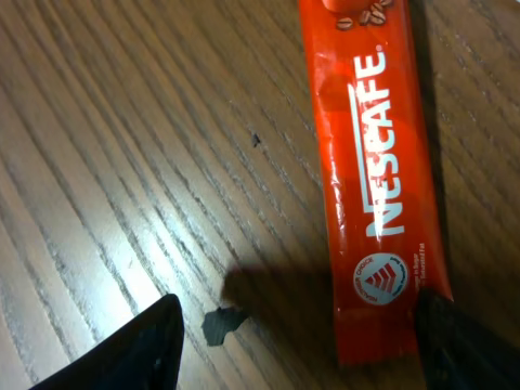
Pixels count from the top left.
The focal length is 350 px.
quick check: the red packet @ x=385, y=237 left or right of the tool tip Right
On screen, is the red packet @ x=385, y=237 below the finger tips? No
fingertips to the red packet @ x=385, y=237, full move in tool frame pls Right: 2.5 cm / up: 2.2 cm / forward: 0.7 cm
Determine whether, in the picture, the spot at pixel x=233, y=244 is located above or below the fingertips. Above
